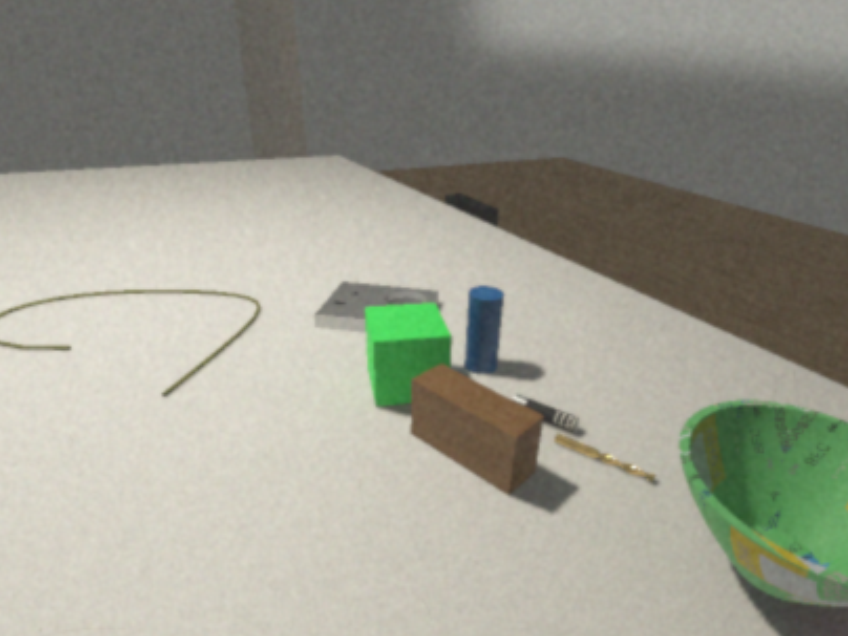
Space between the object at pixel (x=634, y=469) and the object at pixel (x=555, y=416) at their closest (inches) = 0.3
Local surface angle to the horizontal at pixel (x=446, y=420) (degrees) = 90
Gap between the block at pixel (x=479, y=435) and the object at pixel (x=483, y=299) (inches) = 2.3
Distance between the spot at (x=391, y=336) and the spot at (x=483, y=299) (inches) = 2.8
